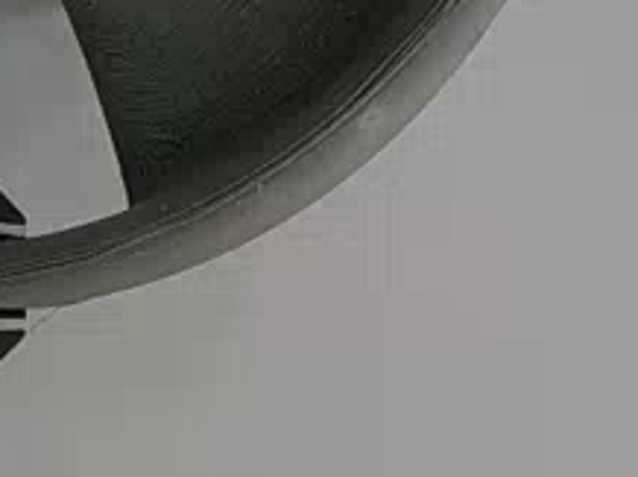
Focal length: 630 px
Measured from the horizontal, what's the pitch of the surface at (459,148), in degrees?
Around 0 degrees.
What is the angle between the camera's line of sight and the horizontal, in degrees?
Around 88 degrees.
